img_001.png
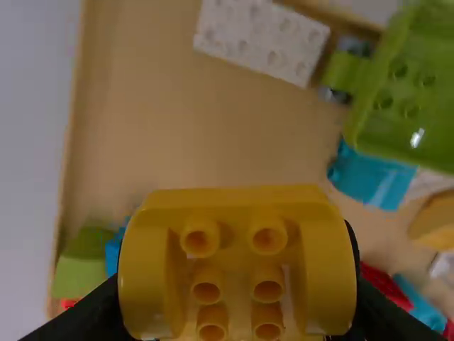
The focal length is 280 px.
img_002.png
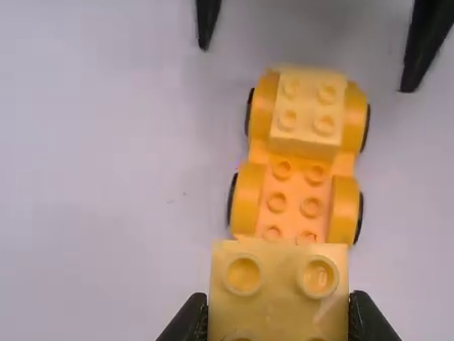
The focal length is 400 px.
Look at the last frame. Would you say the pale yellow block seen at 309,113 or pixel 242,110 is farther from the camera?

Pixel 242,110.

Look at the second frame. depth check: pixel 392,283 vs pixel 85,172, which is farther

Pixel 85,172.

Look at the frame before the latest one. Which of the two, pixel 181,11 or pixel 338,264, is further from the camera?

Pixel 181,11.

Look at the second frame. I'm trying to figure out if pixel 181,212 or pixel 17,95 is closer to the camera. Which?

Pixel 181,212.

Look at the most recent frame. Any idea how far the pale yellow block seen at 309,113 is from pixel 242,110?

5.6 cm.

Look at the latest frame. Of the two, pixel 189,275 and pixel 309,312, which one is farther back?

Pixel 189,275.

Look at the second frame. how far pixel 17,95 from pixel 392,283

22.8 cm.

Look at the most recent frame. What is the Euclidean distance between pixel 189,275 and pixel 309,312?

11.6 cm.

